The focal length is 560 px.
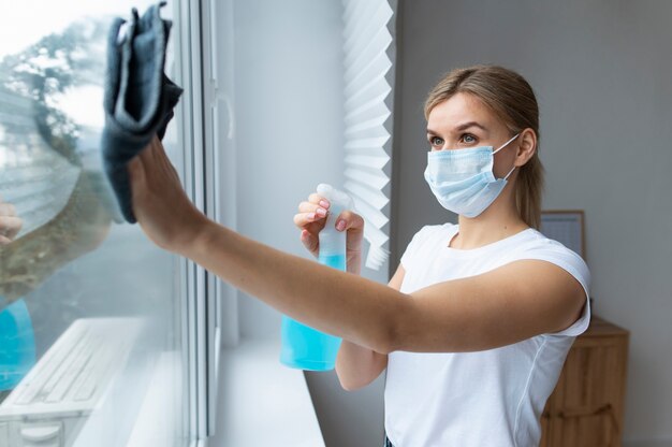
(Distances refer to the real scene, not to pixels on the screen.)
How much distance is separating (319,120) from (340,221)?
1.28 m

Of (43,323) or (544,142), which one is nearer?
(43,323)

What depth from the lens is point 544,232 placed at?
2844 millimetres

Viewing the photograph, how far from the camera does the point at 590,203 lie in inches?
114

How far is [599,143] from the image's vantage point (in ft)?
9.39

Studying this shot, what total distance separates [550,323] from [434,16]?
2.14 m

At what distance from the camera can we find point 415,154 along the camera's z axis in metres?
2.67

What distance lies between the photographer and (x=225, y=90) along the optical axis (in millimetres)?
2070

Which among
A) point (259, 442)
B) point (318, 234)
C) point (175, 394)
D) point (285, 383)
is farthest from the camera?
point (285, 383)

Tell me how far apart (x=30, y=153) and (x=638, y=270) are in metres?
3.20

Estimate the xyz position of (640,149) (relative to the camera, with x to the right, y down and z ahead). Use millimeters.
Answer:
(1600, -387, 2922)

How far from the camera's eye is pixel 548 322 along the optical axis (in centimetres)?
81

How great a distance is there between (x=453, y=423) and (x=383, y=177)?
854mm

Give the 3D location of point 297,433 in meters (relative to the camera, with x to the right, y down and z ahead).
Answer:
(-0.11, 0.58, 1.54)

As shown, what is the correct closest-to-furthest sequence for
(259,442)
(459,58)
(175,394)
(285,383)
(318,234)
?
(318,234) < (175,394) < (259,442) < (285,383) < (459,58)

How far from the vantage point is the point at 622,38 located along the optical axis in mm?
2818

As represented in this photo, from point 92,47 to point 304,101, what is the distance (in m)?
1.67

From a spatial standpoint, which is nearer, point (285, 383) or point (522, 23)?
point (285, 383)

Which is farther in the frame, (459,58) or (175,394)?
(459,58)

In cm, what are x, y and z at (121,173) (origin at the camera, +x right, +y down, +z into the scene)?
(-15, -3, 39)

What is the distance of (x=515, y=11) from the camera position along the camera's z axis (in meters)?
2.69

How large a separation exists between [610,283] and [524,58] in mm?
1269

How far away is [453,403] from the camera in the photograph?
1.05 metres
